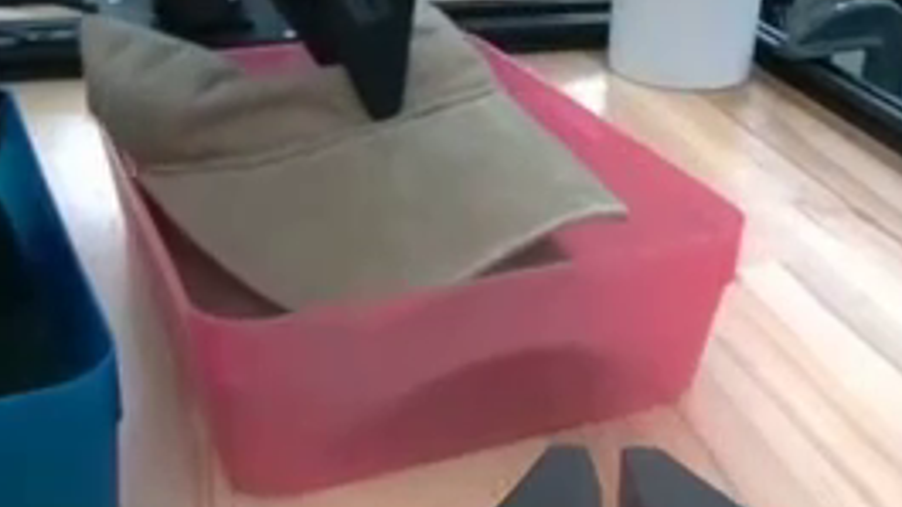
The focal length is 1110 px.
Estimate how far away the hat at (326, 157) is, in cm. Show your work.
Actual size ≈ 15.4 cm
Opposite edges: (135, 165), (563, 148)
Size in pixels = √((563 − 135)² + (165 − 148)²) = 428 px
Distance = focal length × actual size / size in pixels = 1110 × 15.4 / 428 = 39.9 cm
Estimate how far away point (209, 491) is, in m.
0.348
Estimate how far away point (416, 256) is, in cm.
36.4
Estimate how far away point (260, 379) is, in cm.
32.4
